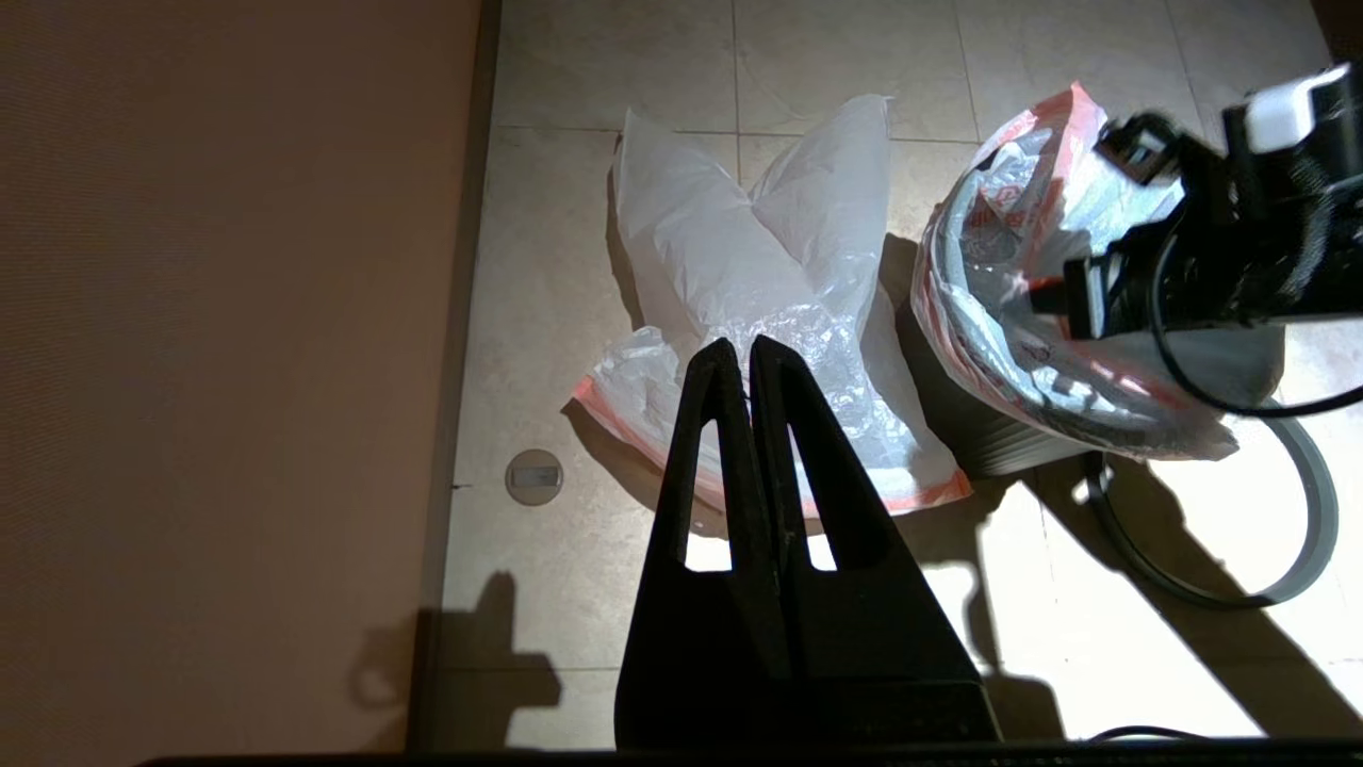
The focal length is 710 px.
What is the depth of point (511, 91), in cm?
95.3
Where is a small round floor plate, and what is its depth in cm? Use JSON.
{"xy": [532, 470], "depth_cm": 76.7}
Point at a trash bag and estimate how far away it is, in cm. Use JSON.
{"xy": [754, 264], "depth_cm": 66.8}
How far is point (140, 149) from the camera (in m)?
0.283
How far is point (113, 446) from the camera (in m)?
0.272
